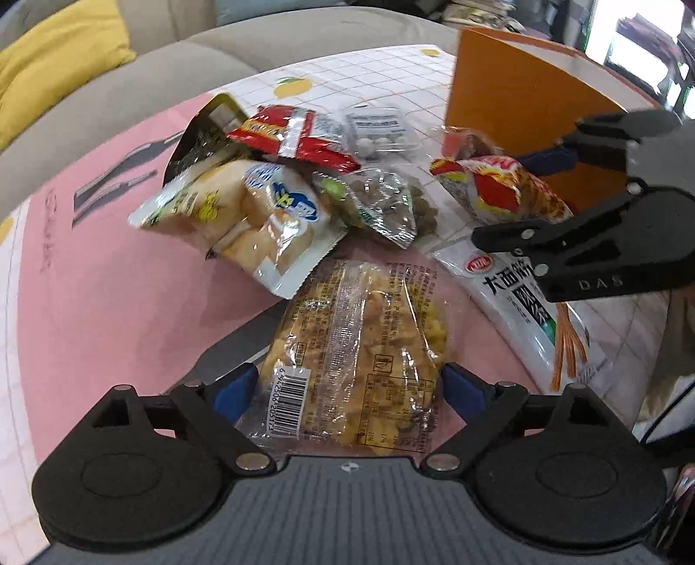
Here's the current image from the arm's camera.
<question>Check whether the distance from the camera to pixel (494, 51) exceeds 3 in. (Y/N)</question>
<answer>Y.</answer>
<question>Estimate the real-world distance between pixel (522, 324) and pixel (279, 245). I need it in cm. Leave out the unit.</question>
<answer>14.2</answer>
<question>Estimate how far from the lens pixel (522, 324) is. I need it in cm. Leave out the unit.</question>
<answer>16.6</answer>
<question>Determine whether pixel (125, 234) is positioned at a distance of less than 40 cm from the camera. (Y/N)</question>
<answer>Y.</answer>
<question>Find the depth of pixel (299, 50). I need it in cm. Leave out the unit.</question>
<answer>48.6</answer>
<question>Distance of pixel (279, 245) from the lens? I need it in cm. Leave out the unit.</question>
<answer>16.3</answer>
